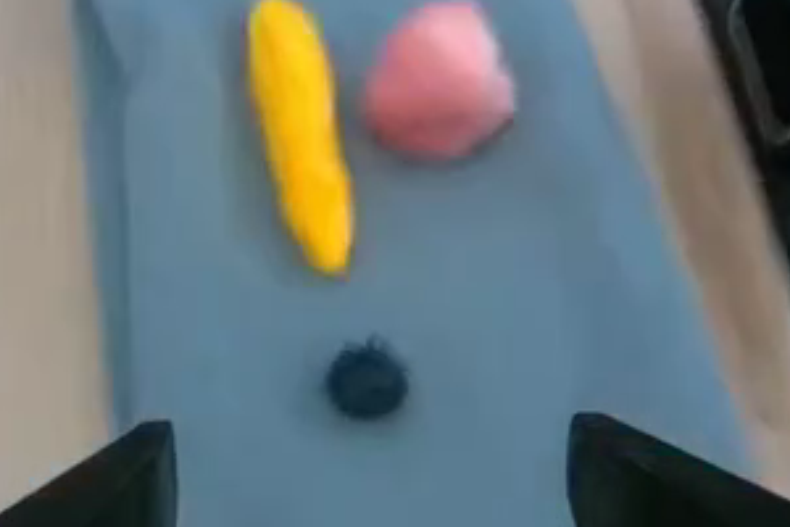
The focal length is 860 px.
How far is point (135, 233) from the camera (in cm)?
17.1
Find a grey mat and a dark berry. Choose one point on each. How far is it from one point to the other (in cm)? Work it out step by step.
Grey mat: pixel (546, 430), depth ≈ 16.4 cm
Dark berry: pixel (364, 380), depth ≈ 15.9 cm
Gap across the image ≈ 3.7 cm
Depth gap = 16.4 − 15.9 = 0.5 cm
Total distance = √(gap across the image² + depth gap²) = √(3.7² + 0.5²) = 3.7 cm
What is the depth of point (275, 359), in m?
0.165
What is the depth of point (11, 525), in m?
0.075
